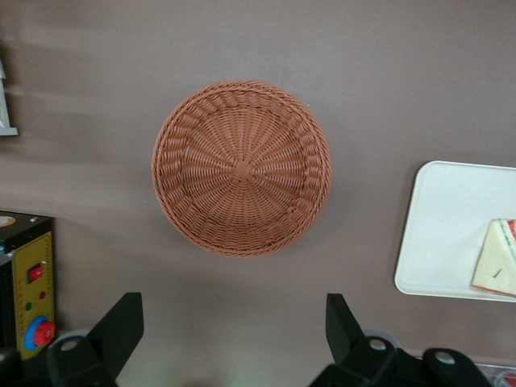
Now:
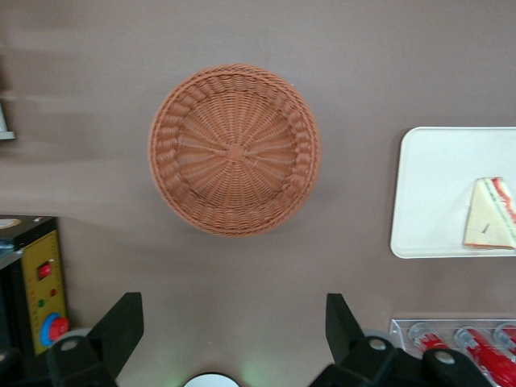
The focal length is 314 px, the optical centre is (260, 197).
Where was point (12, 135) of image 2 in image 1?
[15, 132]
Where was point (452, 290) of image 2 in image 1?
[455, 331]
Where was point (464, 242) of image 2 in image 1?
[472, 283]
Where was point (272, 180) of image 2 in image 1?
[277, 201]
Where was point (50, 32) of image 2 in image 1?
[63, 30]
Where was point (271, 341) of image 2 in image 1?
[261, 364]
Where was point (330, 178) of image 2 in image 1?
[338, 205]
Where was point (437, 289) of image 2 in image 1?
[439, 328]
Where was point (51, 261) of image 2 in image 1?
[43, 263]
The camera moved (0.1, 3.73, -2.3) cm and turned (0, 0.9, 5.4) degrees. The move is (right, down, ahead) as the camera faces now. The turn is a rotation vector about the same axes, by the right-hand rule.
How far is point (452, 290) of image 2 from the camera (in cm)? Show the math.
Match in image 1: (455, 331)
Lens distortion: small
Without the rotation = (455, 331) rotated by (0, -0.9, -5.4) degrees = (460, 311)
Parallax in y = 311 − 290 = 21 px
Pixels from centre = 311 − 197 = 114 px
Depth = (focal length × move down − pixels from centre × move ahead) / parallax = (314 × 3.73 − 114 × (-2.3)) / 21 = (1171.22 − (-262.2)) / 21 = 1433.42 / 21 = 68.3 cm
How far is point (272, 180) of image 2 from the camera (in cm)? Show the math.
Match in image 1: (277, 201)
Lens distortion: small
Without the rotation = (277, 201) rotated by (0, -0.9, -5.4) degrees = (272, 200)
Parallax in y = 200 − 180 = 20 px
Pixels from centre = 200 − 197 = 3 px
Depth = (focal length × move down − pixels from centre × move ahead) / parallax = (314 × 3.73 − 3 × (-2.3)) / 20 = (1171.22 − (-6.9)) / 20 = 1178.12 / 20 = 58.9 cm
